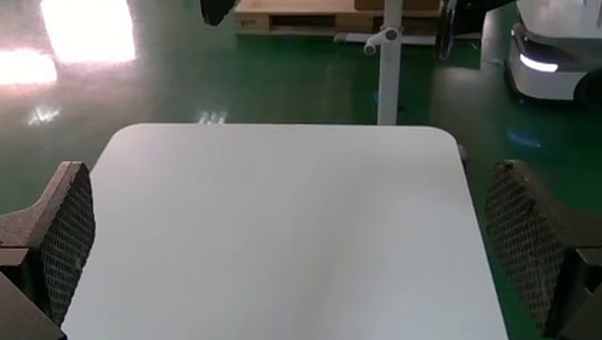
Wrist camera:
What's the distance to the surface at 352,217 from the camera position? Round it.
about 85cm
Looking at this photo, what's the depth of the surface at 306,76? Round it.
about 257cm
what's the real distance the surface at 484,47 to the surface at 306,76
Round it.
about 71cm
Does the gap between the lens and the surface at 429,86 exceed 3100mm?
no
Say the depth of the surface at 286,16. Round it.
about 280cm
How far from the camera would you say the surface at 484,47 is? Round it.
about 252cm
